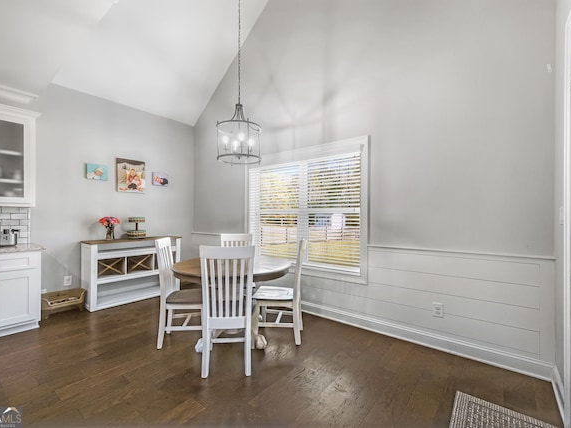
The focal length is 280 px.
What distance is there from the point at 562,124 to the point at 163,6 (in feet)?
14.2

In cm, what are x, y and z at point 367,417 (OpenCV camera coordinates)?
(51, 127, 174)

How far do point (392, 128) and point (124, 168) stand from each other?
386 cm

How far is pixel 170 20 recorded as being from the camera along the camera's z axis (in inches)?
145

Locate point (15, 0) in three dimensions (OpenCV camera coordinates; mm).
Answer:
(-2401, -1897, 2392)

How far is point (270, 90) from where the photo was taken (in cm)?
396

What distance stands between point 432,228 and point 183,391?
254cm

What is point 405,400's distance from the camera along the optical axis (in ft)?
6.25

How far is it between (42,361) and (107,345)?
1.56ft

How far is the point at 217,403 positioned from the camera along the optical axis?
1.83m

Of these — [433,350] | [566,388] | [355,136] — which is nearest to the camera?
[566,388]

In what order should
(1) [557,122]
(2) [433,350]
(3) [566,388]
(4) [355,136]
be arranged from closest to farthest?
(3) [566,388], (1) [557,122], (2) [433,350], (4) [355,136]

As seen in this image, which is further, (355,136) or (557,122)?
(355,136)

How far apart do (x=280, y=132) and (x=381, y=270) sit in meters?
2.26

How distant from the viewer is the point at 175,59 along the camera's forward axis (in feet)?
13.6

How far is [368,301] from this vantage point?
3080 millimetres

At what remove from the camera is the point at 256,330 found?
2629 millimetres

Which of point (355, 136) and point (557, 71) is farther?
point (355, 136)

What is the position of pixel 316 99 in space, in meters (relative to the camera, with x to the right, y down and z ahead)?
(0.39, -1.45, 3.50)

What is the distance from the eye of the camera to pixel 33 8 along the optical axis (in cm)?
249

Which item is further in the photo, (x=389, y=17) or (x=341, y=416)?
(x=389, y=17)

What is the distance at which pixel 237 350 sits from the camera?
2539 mm

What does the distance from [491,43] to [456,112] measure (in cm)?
59
